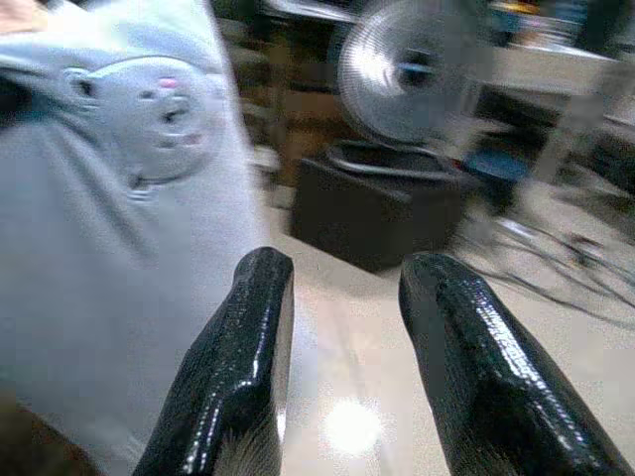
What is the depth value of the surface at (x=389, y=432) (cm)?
87.2 cm.
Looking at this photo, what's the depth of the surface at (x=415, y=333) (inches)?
3.6 in.
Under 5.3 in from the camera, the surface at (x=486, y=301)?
Yes.
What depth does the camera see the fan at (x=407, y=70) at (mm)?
1040 mm.
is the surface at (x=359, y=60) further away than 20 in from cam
Yes.
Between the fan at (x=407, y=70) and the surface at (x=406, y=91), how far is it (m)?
0.053 m.
